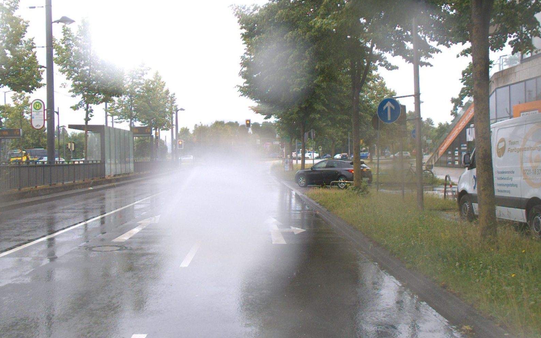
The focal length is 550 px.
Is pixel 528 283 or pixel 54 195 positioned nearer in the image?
pixel 528 283

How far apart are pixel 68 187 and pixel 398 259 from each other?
18047 mm

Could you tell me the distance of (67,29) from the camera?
2726cm

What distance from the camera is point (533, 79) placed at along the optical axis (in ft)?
106

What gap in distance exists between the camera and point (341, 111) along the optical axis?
38.2 meters

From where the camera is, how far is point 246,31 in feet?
60.1

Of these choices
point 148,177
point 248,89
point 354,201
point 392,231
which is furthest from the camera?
point 148,177

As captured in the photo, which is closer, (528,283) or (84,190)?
(528,283)

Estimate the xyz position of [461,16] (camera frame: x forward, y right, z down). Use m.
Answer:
(10.02, 3.46, -2.63)

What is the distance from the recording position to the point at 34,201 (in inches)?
719

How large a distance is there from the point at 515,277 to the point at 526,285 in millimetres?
345

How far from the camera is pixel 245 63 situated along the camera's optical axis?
3603 centimetres

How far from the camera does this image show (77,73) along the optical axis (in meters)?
27.8

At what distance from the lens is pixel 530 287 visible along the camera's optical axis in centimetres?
570

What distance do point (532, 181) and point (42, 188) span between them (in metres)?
16.9

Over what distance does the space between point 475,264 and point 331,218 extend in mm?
7495

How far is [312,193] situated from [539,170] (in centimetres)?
1191

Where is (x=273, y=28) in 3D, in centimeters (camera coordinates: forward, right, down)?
(1738, 11, -421)

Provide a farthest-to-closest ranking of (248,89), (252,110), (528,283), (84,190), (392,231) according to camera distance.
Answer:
(252,110)
(248,89)
(84,190)
(392,231)
(528,283)

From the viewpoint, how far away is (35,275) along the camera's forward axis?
73.5 ft

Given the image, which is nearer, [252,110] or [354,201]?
[354,201]

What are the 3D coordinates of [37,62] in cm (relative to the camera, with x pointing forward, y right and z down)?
(1939, -823, -360)

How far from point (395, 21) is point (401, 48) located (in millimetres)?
6877
